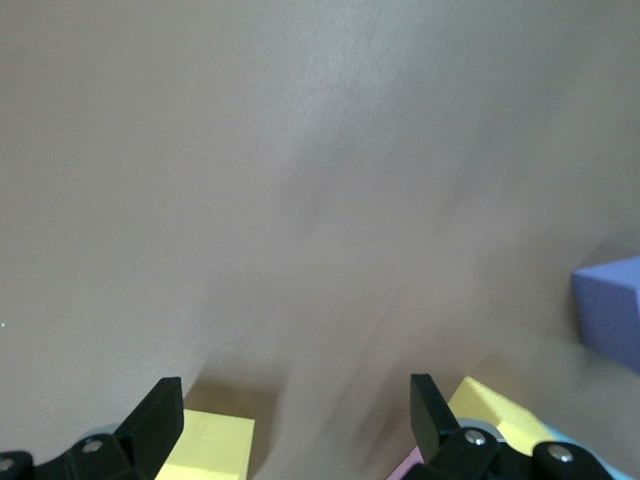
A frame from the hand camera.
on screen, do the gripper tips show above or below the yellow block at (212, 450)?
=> The gripper tips appear above the yellow block at (212, 450) in the picture.
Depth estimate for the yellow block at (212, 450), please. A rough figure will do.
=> Around 25 cm.
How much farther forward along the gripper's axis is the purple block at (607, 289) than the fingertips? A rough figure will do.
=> About 9 cm along the axis.
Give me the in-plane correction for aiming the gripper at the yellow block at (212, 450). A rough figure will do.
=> 6 cm left and 9 cm down to line up with the yellow block at (212, 450).
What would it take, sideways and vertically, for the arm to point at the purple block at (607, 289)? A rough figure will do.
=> Shift 20 cm right and 2 cm up.
